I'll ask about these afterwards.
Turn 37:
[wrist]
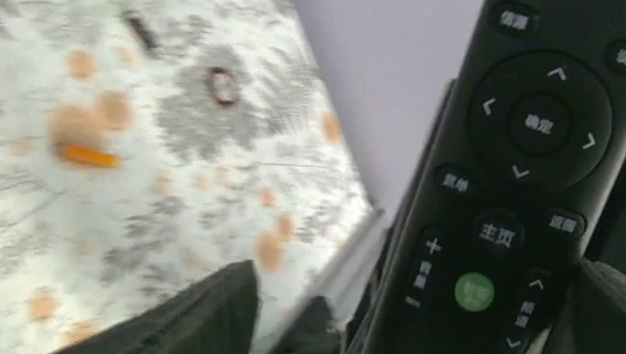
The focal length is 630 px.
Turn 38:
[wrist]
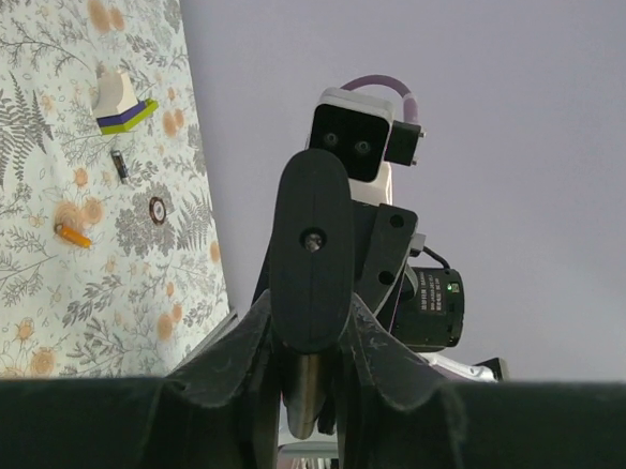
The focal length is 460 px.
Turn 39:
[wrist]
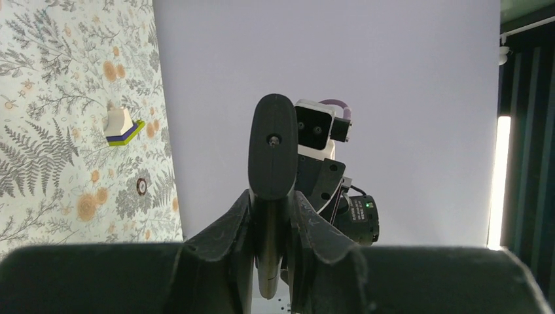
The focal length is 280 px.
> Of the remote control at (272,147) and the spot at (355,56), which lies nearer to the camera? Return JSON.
{"result": "remote control at (272,147)"}
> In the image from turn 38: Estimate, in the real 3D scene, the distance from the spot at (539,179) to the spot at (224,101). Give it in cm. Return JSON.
{"result_cm": 56.3}
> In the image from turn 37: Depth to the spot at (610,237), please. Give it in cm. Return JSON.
{"result_cm": 18.0}
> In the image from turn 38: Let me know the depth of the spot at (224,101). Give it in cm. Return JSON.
{"result_cm": 83.2}
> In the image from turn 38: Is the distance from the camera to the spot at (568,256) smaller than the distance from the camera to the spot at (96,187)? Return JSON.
{"result": false}
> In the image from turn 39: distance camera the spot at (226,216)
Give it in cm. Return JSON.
{"result_cm": 10.0}
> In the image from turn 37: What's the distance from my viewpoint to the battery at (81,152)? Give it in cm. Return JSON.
{"result_cm": 46.1}
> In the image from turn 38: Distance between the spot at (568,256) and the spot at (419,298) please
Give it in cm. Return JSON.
{"result_cm": 59.9}
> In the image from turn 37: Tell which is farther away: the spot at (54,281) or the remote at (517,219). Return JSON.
{"result": "spot at (54,281)"}
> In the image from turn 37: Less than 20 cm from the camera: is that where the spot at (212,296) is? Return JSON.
{"result": true}
